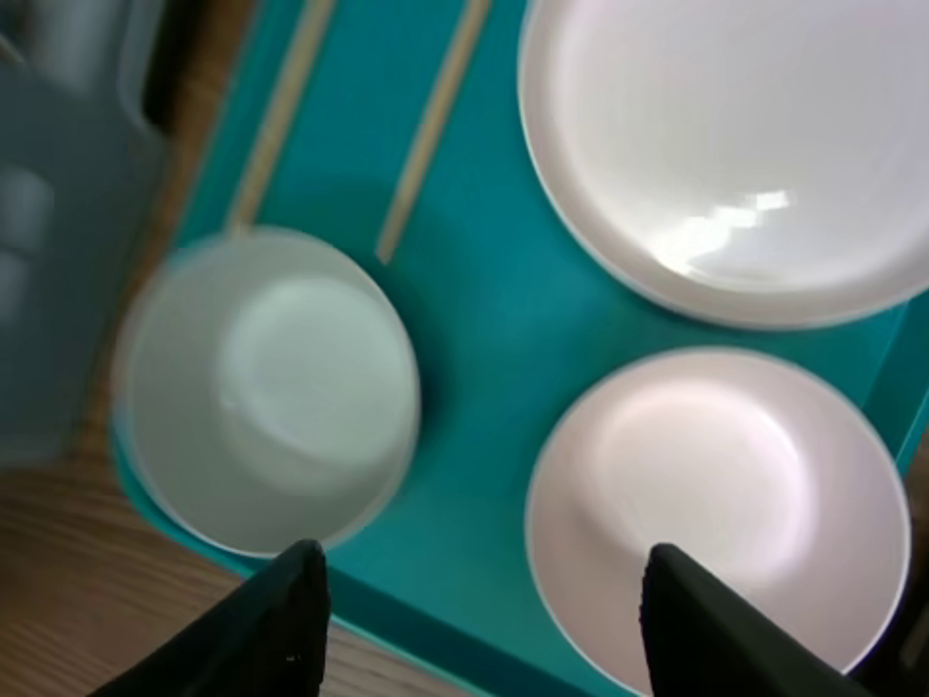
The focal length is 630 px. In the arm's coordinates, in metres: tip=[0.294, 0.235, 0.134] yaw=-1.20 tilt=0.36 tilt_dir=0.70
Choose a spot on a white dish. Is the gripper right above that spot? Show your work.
White dish: pixel (713, 455)
Going straight down, the gripper lands at: (530, 406)
Offset right in the image ≈ 0.064 m
Offset up in the image ≈ -0.013 m
Image right, in the arm's axes = (cos(yaw), sin(yaw)) = (cos(-1.20), sin(-1.20)) = (0.362, -0.932)
Image up, in the arm's axes = (-sin(yaw), cos(yaw)) = (0.932, 0.362)
Move = offset right · image right + offset up · image up = 0.064 · (0.362, -0.932) + (-0.013) · (0.932, 0.362) = (0.011, -0.064) m
New position = tip + move = (0.294, 0.235) + (0.011, -0.064) = (0.305, 0.171) m
Length of the move = √(0.011² + (-0.064)²) = 0.065 m
Lined up (within 0.02 m)? 0.065 ≥ 0.02, so no
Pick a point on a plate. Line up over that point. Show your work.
Plate: pixel (266, 374)
Going straight down, the gripper lands at: (530, 406)
Offset right in the image ≈ -0.104 m
Offset up in the image ≈ 0.009 m
Image right, in the arm's axes = (cos(yaw), sin(yaw)) = (cos(-1.20), sin(-1.20)) = (0.362, -0.932)
Image up, in the arm's axes = (-sin(yaw), cos(yaw)) = (0.932, 0.362)
Move = offset right · image right + offset up · image up = -0.104 · (0.362, -0.932) + 0.009 · (0.932, 0.362) = (-0.029, 0.100) m
New position = tip + move = (0.294, 0.235) + (-0.029, 0.100) = (0.265, 0.335) m
Length of the move = √((-0.029)² + 0.100²) = 0.104 m
Lined up to begin with (within 0.02 m)? 0.104 ≥ 0.02, so no
